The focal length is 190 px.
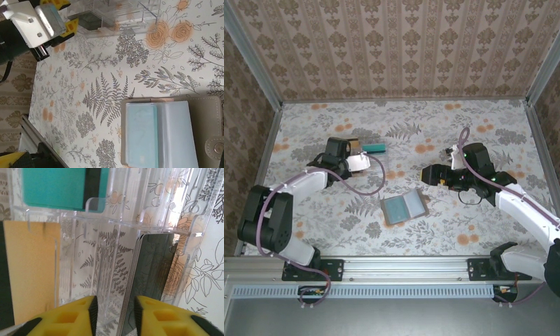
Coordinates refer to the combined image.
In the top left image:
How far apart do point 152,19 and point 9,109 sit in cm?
63.7

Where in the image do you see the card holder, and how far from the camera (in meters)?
[163, 140], 0.242 meters

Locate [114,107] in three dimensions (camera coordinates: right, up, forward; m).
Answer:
(0.004, -0.041, 0.341)

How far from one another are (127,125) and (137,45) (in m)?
0.13

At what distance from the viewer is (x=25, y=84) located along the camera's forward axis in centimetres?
73.2

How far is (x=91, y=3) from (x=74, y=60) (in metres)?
0.17

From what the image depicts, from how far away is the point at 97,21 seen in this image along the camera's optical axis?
366 millimetres

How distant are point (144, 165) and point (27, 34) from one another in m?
0.24

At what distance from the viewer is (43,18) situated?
245 millimetres

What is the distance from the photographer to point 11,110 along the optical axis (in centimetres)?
72.0

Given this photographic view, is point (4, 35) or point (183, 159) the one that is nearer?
point (183, 159)

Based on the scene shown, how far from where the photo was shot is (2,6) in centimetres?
22.5

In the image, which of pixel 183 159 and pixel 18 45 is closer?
pixel 183 159

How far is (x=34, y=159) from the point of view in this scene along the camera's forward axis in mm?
481

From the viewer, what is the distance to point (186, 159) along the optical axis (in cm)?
21.4

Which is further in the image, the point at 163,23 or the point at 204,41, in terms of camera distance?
the point at 163,23

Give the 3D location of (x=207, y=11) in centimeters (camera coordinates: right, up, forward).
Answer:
(11.5, 8.8, 22.4)

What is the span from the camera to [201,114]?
0.21 metres
